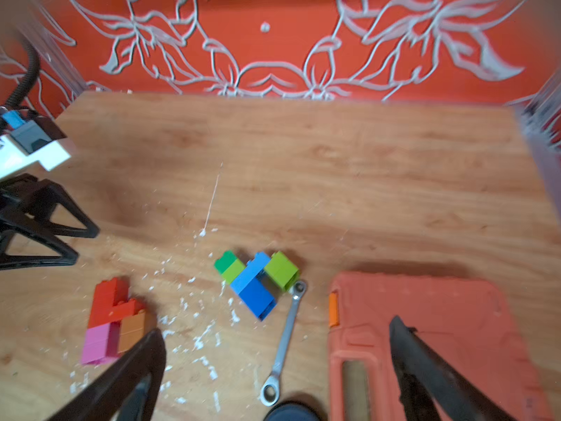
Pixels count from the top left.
The distance between the lens and the surface at [277, 70] is 20.9 in.
The distance from the surface at [447, 115] to the surface at [193, 148] is 20.7 in.
For the surface at [382, 49] versus the surface at [176, 303], the deeper object is the surface at [382, 49].
Between the surface at [382, 49] and the surface at [277, 70], the distance is 8.6 in.
For the surface at [46, 279] versus the surface at [193, 148], closer to the camera is the surface at [46, 279].
Comparing how far the surface at [447, 115] and the surface at [320, 326] are from the camera, the nearer is the surface at [320, 326].
The straight-line distance between the surface at [176, 303] and the surface at [320, 326] is 7.7 in.
